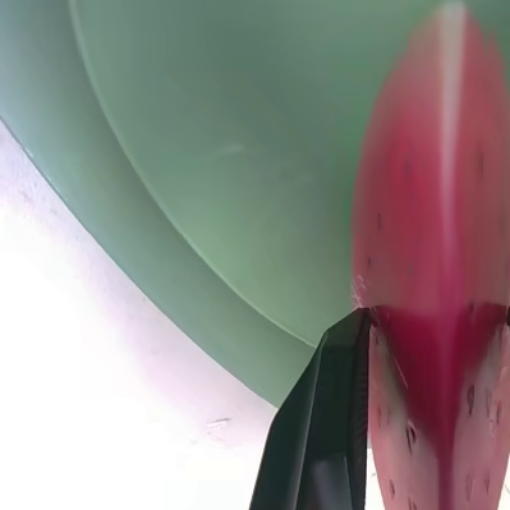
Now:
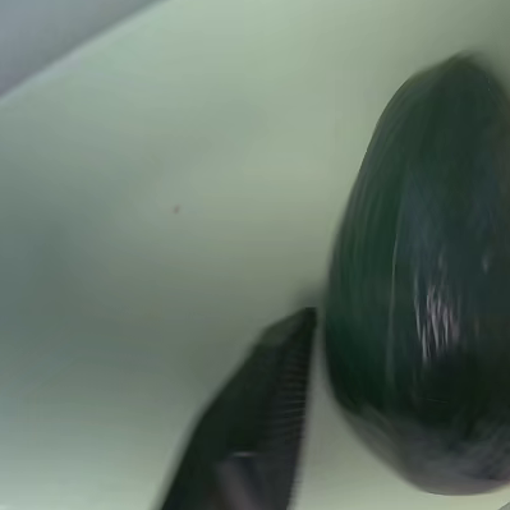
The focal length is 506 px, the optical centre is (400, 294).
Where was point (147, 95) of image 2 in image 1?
out of view
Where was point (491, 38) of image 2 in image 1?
out of view
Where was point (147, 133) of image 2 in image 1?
out of view
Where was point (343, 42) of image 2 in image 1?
out of view
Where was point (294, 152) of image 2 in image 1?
out of view
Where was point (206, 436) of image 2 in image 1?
on the gripper
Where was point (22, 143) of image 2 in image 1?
out of view
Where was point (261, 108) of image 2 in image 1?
out of view
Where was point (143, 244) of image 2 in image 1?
out of view
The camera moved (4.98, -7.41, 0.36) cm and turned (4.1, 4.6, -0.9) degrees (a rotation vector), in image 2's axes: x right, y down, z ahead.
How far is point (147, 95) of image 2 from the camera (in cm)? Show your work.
In image 1: out of view, so can't triangulate
Estimated depth: about 11.4 cm
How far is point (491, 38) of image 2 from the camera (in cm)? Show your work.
In image 1: out of view, so can't triangulate
Estimated depth: about 13.4 cm
